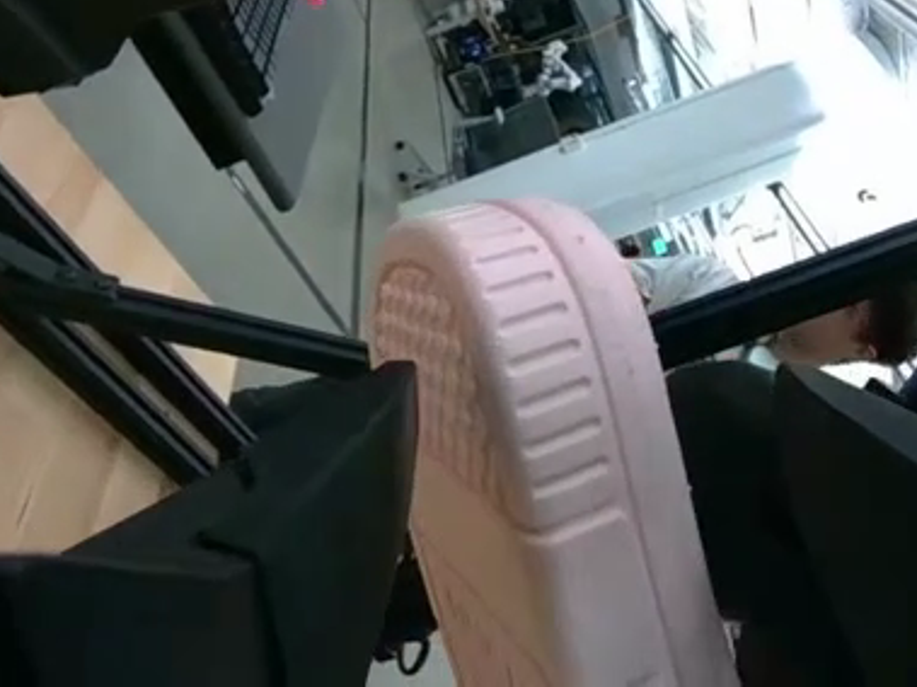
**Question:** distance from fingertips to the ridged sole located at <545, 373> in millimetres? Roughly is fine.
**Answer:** ~12mm

